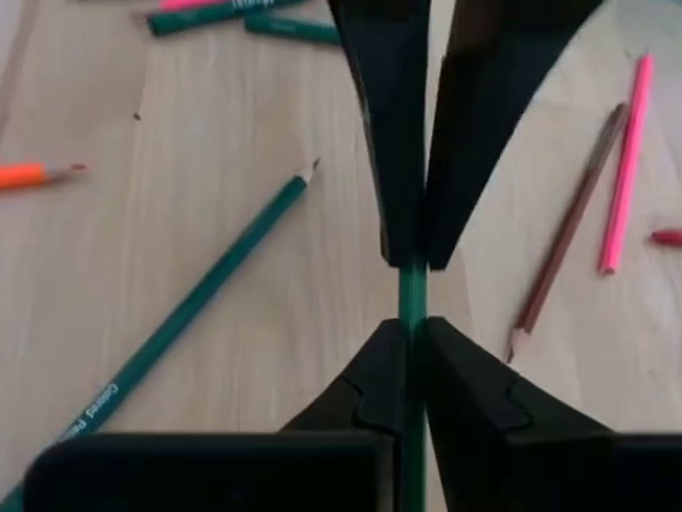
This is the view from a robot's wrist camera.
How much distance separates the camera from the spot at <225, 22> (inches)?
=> Looks like 8.9 inches.
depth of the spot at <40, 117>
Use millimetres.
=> Roughly 190 millimetres.
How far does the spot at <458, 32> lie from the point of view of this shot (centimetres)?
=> Close to 10.6 centimetres.
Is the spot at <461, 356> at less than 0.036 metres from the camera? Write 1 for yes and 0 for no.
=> 0
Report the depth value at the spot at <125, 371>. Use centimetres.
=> The depth is 15.9 centimetres.
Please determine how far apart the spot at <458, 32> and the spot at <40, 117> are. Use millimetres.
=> Around 169 millimetres.
